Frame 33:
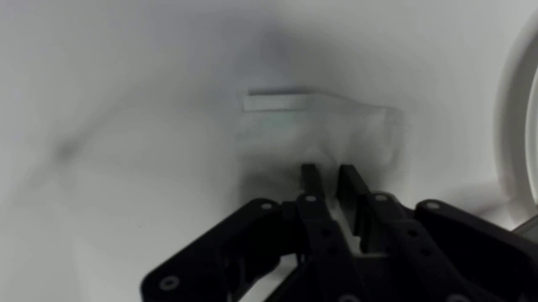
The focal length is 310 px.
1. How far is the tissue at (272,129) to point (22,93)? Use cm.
around 14.4 centimetres
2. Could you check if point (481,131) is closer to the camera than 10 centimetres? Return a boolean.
false
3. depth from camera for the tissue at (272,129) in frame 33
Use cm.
around 17.8 centimetres
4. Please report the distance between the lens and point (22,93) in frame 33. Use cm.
around 17.5 centimetres
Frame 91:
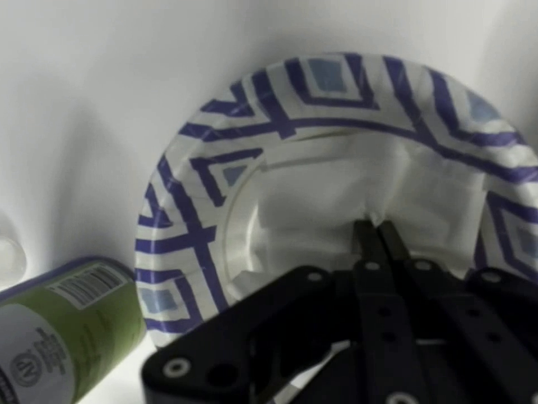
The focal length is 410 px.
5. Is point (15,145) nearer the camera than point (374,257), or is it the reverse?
point (374,257)
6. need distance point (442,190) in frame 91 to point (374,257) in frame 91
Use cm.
around 4.9 centimetres
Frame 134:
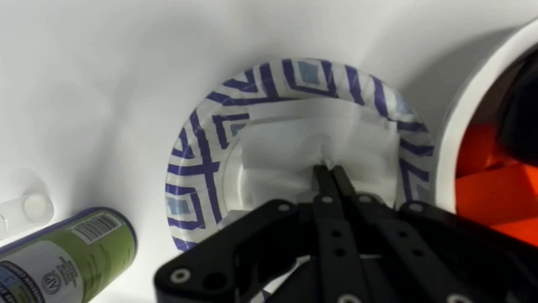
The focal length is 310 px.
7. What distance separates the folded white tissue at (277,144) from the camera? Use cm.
around 17.5 centimetres
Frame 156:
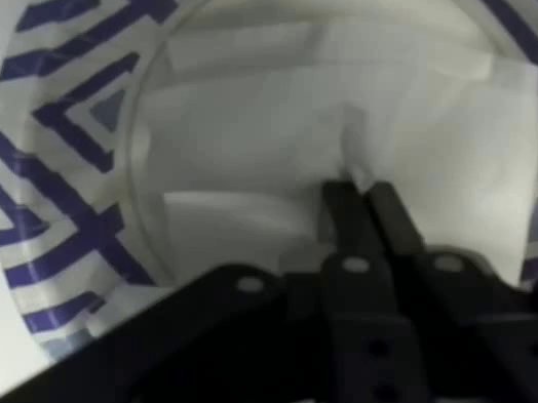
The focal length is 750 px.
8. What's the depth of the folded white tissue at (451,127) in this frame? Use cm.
around 16.9 centimetres
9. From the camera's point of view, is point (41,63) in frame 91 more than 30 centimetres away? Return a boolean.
false
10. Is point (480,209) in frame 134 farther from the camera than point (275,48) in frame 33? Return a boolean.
false
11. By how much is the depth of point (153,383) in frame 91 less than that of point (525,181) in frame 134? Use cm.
4.5 centimetres
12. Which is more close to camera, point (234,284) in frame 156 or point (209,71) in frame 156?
point (234,284) in frame 156
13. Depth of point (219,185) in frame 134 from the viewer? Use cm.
around 18.7 centimetres
